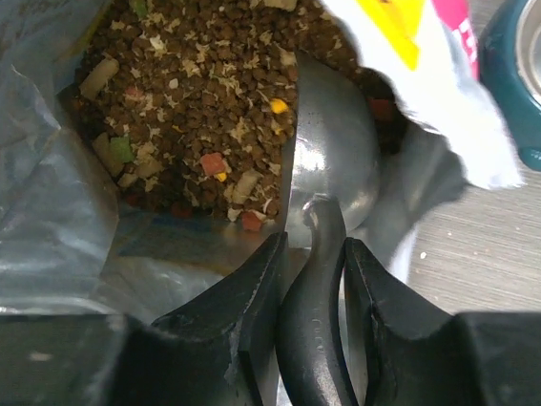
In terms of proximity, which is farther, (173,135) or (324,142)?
(173,135)

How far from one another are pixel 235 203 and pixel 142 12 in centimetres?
13.1

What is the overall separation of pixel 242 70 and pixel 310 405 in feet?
0.693

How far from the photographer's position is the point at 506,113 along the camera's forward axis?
303 millimetres

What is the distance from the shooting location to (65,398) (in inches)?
1.29

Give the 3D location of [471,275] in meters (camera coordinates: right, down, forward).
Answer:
(0.170, 0.061, 0.330)

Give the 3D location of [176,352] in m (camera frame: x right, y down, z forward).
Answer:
(-0.010, 0.016, 0.046)

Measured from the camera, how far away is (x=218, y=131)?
0.267m

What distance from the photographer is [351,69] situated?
24.3 cm

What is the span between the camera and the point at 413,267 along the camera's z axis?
1.124 ft

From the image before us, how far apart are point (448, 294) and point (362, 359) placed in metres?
0.280

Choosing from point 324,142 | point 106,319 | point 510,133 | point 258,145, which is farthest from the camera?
point 510,133

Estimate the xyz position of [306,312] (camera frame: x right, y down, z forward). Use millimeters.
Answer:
(10, 28, 107)

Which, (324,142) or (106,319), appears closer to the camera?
(106,319)

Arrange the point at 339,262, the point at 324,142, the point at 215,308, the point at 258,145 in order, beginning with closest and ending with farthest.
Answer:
the point at 215,308 < the point at 339,262 < the point at 324,142 < the point at 258,145

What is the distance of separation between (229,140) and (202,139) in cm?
1.7

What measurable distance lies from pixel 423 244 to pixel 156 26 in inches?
10.24

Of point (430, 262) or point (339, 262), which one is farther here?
point (430, 262)

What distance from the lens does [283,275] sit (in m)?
0.127

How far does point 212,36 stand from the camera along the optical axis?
0.256 metres

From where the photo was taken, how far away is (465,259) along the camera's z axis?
0.332 m

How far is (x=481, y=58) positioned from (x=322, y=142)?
248 mm

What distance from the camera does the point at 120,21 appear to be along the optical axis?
0.269 meters
